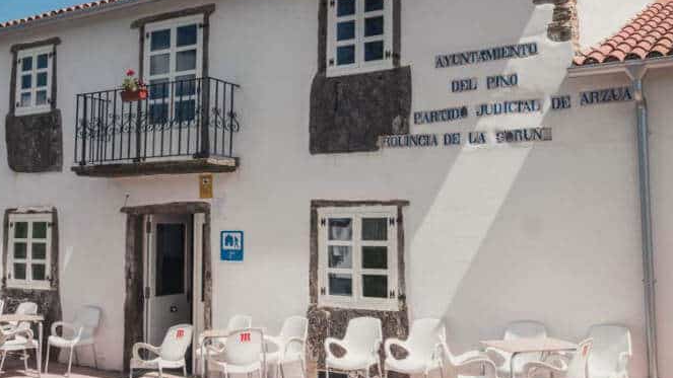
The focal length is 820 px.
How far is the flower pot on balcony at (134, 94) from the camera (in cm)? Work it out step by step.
Endpoints: (120, 96), (148, 92)
Real span: about 37.0 cm
Apparent span = sqrt((148 - 120)^2 + (96 - 92)^2) = 28 px
Depth = focal length * real span / apparent span = 820 * 37.0 / 28 = 1083.6 cm
